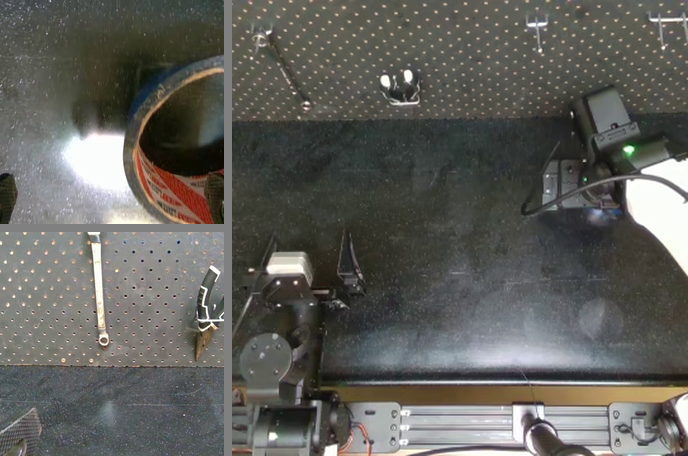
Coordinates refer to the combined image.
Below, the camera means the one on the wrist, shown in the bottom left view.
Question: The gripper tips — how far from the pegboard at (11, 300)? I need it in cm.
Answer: 32.7

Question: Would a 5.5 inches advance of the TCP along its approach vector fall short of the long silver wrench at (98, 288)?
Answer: yep

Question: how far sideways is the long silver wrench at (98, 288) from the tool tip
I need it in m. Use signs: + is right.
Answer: -0.068

